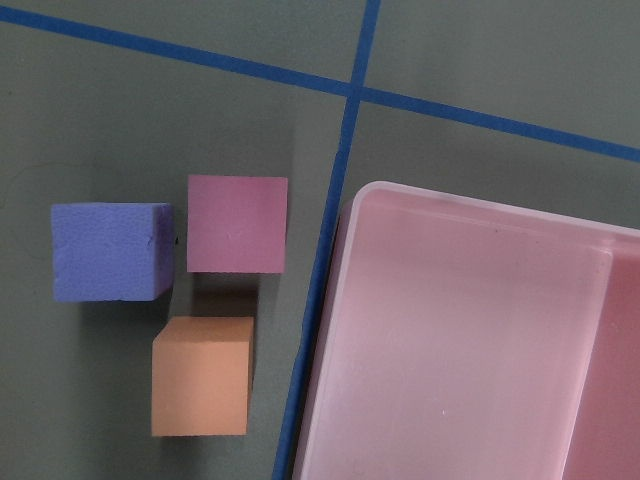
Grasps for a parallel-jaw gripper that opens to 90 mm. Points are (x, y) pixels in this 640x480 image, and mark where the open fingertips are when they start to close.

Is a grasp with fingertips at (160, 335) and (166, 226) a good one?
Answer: No

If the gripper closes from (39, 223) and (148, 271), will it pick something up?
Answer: No

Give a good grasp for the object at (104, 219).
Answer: [[113, 190], [119, 302]]

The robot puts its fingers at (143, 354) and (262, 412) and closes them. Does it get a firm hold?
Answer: Yes

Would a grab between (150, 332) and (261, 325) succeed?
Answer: Yes

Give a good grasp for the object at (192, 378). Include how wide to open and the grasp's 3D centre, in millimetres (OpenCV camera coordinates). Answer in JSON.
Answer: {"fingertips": [[146, 371], [266, 371]], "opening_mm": 79, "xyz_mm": [-76, 90, 312]}

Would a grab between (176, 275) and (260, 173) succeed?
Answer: No

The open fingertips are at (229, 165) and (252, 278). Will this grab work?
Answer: Yes

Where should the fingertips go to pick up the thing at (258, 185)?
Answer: [[180, 222], [300, 223]]

